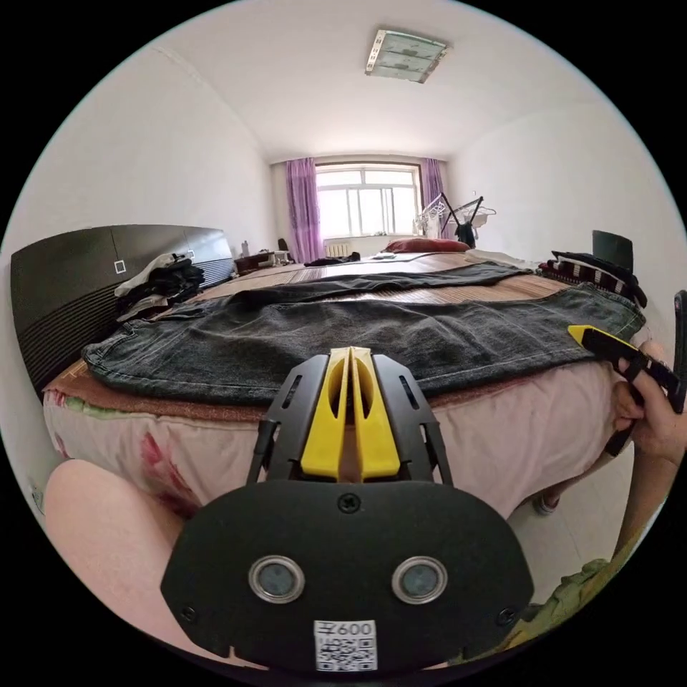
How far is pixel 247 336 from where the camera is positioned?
0.946ft

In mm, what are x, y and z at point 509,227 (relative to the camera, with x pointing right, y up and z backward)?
(2727, 2039, -2317)

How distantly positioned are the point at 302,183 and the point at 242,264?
8.590 ft

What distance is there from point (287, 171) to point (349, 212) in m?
1.722

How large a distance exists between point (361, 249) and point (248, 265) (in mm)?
2805

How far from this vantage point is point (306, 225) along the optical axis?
391.7 centimetres

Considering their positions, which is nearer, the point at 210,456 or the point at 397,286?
the point at 210,456

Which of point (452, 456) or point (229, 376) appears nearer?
point (452, 456)

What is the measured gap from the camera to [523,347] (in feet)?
0.680

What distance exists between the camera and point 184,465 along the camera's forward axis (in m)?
0.136

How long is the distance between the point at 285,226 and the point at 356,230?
63.30 inches

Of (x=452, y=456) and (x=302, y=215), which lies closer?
(x=452, y=456)

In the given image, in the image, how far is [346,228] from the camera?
419.5cm

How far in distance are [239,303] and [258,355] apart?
0.284 metres

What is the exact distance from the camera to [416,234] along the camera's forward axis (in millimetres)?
4084

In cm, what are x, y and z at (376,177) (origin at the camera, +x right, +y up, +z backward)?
(69.8, 394.4, -359.5)

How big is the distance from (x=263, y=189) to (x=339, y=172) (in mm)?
1737

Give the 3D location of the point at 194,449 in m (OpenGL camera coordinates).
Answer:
(-0.142, -0.094, -0.143)

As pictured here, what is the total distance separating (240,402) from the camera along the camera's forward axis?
0.169m

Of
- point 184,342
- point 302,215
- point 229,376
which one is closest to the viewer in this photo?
point 229,376

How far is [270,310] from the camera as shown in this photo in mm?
400

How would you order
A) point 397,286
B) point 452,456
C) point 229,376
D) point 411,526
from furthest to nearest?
point 397,286, point 229,376, point 452,456, point 411,526

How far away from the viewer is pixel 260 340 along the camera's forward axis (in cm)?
26.8
